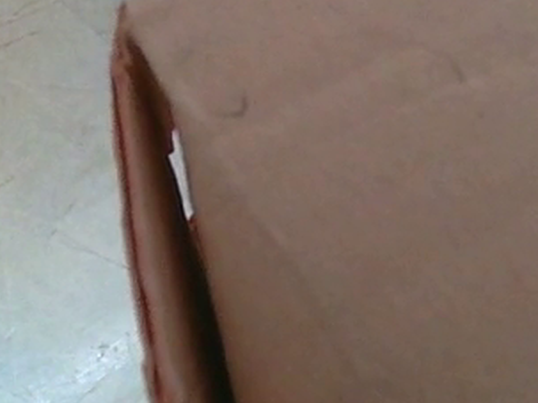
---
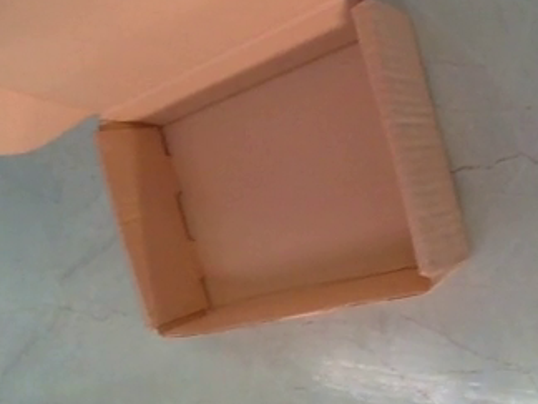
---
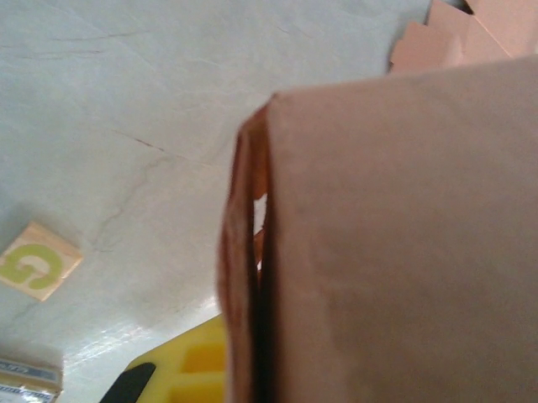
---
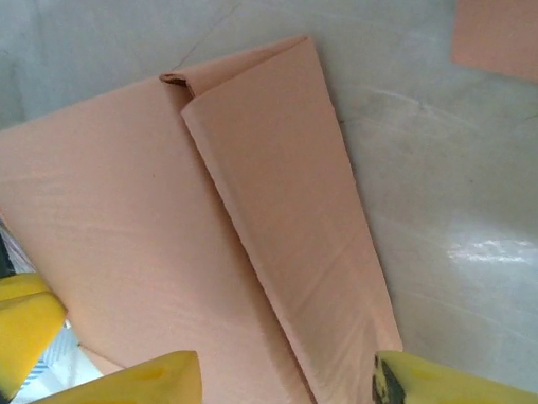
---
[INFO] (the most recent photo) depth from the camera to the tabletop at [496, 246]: 9.8 cm
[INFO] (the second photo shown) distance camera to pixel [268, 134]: 30.8 cm
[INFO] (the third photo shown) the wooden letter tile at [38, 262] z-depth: 16.5 cm
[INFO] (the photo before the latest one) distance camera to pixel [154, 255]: 21.1 cm
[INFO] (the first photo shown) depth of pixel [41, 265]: 23.3 cm
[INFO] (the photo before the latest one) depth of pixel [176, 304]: 22.6 cm
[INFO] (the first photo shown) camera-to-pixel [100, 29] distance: 22.9 cm
